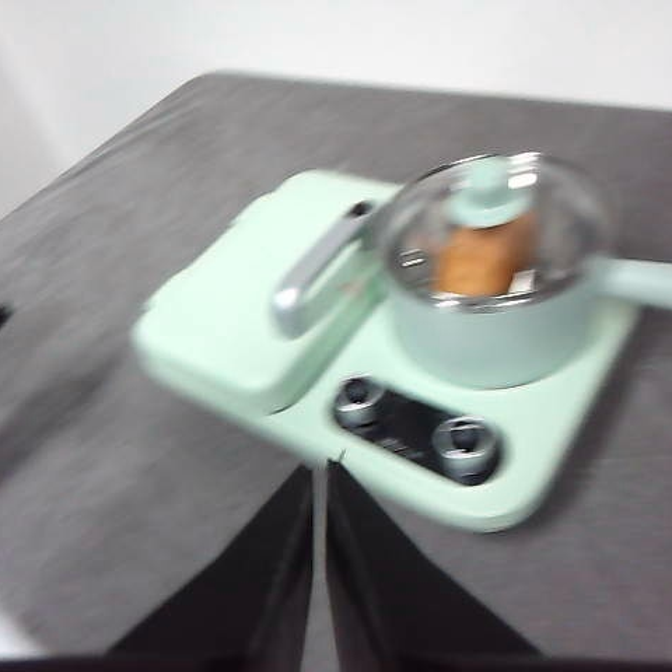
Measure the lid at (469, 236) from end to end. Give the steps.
Actual span ≈ 14.9 cm
Opposite edges: (385, 258), (605, 203)
Apparent span = √((605 - 385)² + (258 - 203)²) = 227 px
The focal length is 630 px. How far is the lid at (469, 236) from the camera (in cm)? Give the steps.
Distance from the camera = focal length · actual span / apparent span = 630 · 14.9 / 227 = 41.4 cm
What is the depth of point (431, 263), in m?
0.453
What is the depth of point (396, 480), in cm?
42.1
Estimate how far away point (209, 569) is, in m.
0.084
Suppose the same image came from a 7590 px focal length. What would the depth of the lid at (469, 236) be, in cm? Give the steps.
Distance from the camera = focal length · actual span / apparent span = 7590 · 14.9 / 227 = 498.2 cm
